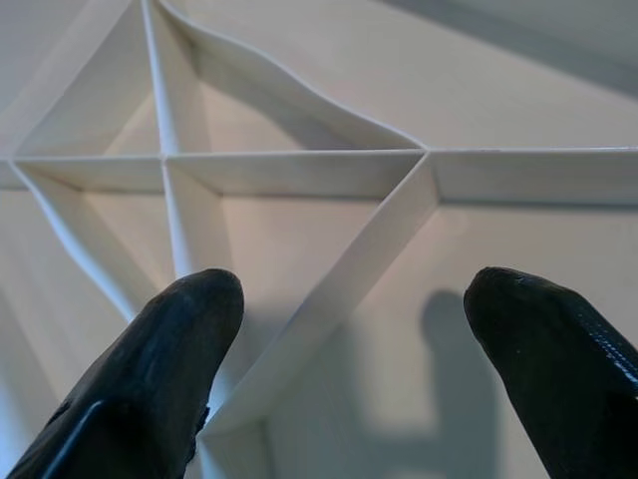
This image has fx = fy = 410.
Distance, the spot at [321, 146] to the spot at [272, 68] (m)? approximately 0.034 m
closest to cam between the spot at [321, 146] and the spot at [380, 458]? the spot at [380, 458]
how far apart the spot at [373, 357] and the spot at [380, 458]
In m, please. approximately 0.028 m
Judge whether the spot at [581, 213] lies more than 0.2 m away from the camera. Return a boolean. false
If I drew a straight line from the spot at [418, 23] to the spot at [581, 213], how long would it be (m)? approximately 0.086 m
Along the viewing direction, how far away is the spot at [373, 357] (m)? approximately 0.126 m
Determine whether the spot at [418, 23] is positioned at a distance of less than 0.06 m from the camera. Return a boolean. false
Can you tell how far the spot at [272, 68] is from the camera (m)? approximately 0.145 m
